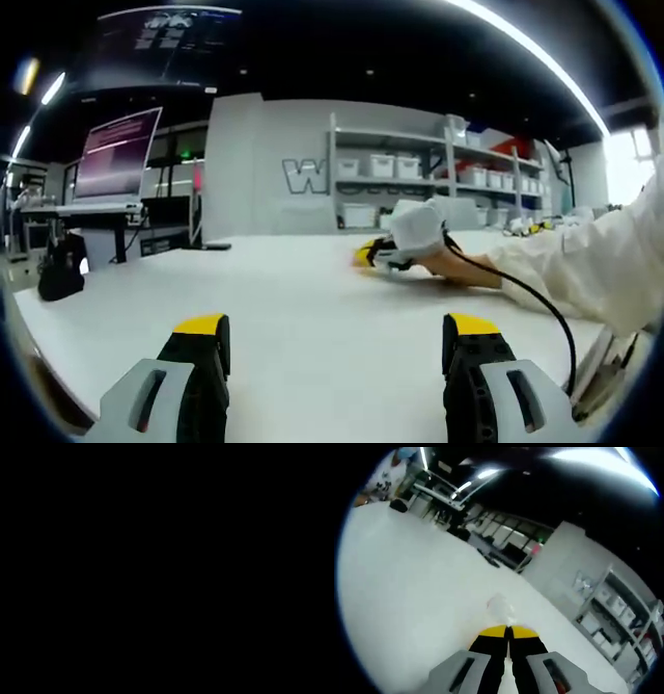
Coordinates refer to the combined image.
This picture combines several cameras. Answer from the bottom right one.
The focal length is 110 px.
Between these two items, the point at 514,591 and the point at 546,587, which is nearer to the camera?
the point at 514,591

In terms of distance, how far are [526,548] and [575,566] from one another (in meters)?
1.968

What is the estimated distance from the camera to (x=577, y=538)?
2274mm

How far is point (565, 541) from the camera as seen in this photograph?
7.929 feet

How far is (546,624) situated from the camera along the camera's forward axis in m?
0.317

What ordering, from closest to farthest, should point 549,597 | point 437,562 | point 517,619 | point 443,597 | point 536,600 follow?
1. point 443,597
2. point 437,562
3. point 517,619
4. point 536,600
5. point 549,597

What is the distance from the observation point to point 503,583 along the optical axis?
39.2 centimetres

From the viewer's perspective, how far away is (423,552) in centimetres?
17.4

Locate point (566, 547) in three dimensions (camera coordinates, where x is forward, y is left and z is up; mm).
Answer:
(2384, -1513, 687)

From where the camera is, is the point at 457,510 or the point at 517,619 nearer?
the point at 517,619

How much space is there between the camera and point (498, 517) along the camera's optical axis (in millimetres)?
4741

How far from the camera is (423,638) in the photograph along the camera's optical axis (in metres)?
0.063

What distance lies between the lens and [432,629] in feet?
0.257

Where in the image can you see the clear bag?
[500,608]

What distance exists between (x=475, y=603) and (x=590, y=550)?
117.58 inches

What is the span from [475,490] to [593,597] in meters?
2.147

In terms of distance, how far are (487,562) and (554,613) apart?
1.584ft

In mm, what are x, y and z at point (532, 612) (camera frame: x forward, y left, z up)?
(334, -86, -122)
